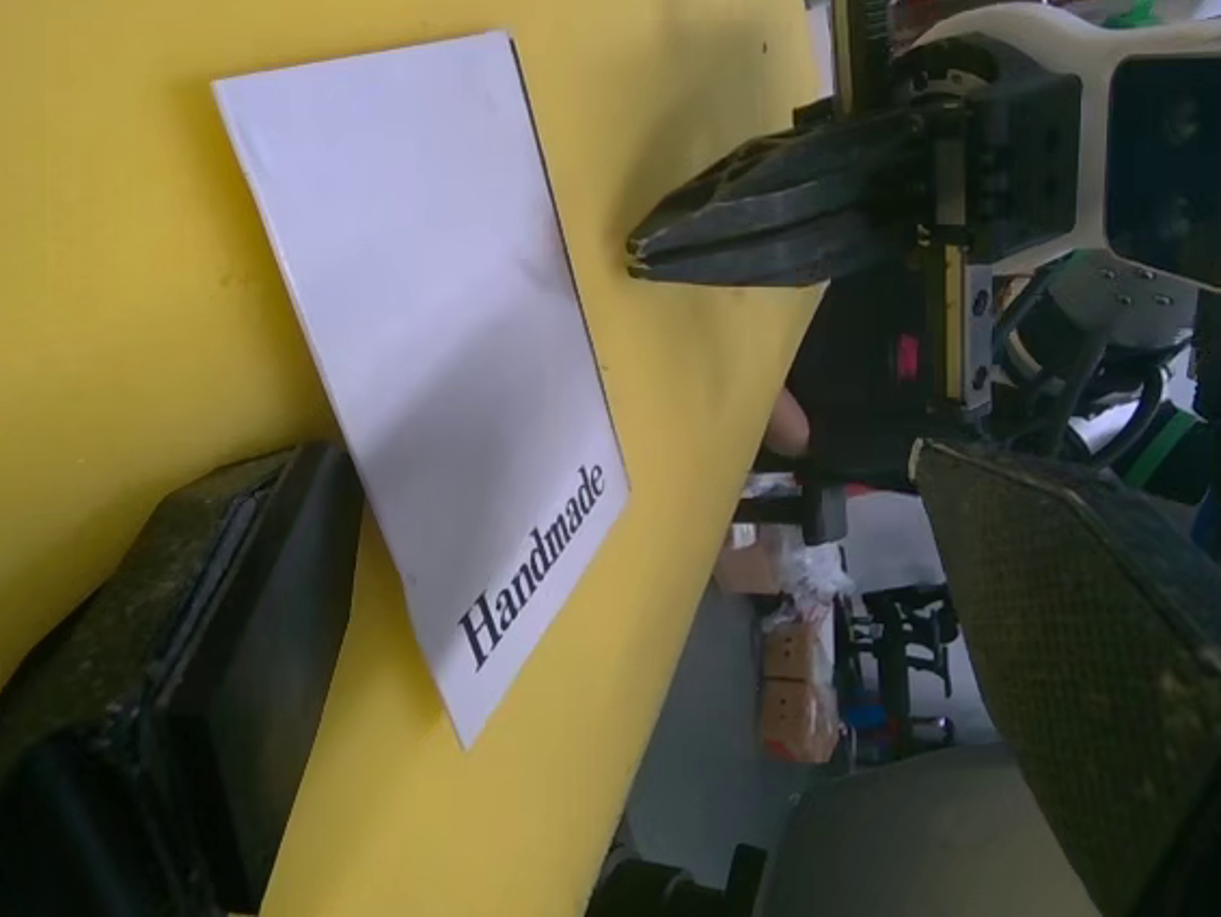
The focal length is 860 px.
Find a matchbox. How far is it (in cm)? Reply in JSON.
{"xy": [447, 421], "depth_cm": 10.8}
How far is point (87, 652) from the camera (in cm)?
6.0
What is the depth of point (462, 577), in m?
0.11
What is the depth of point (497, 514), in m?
0.12
